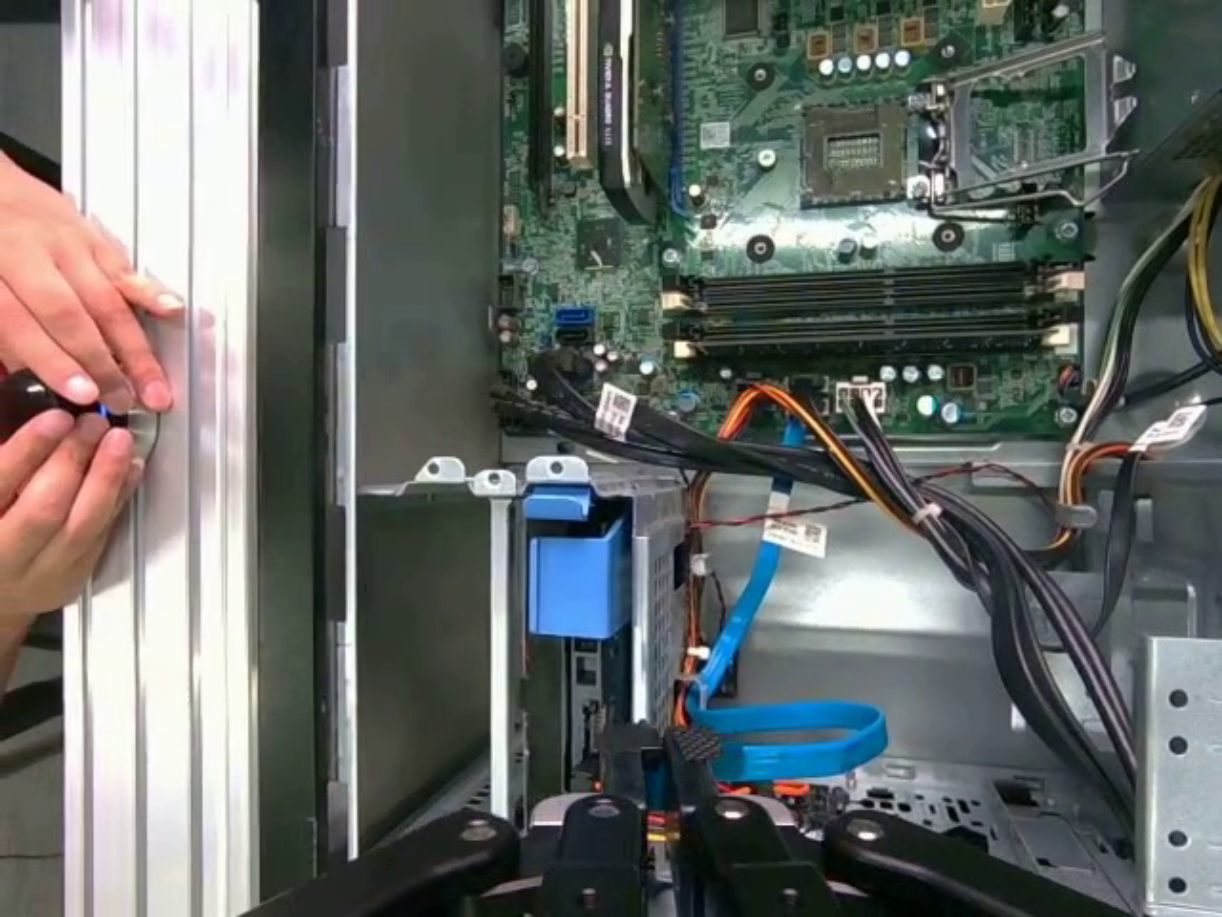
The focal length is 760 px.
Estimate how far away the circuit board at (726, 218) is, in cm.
32.0
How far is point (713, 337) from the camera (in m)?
0.323
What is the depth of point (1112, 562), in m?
0.233
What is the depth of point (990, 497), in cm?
31.4
